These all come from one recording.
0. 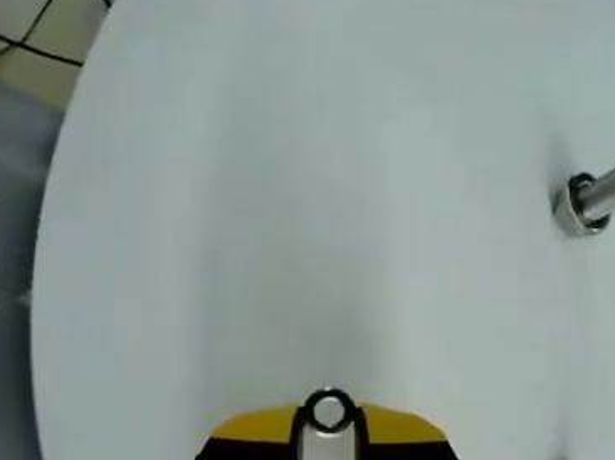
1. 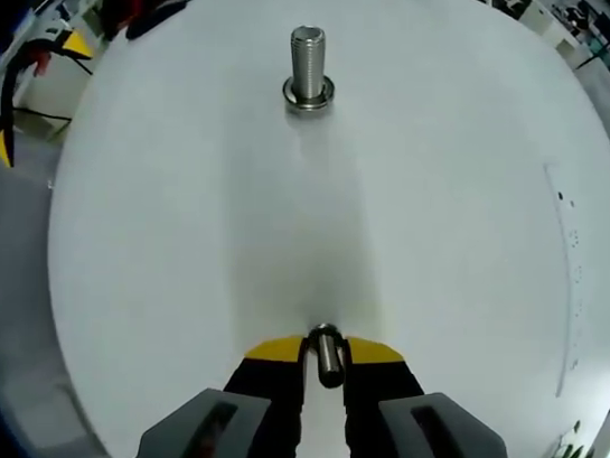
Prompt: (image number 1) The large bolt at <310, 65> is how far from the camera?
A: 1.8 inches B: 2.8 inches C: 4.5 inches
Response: C

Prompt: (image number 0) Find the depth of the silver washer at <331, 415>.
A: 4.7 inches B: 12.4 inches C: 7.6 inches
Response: A

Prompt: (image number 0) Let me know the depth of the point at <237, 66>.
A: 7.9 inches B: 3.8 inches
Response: A

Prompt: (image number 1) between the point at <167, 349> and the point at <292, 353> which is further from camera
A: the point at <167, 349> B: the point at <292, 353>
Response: A

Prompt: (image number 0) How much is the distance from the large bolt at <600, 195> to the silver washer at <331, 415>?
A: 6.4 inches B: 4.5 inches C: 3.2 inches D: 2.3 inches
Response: A

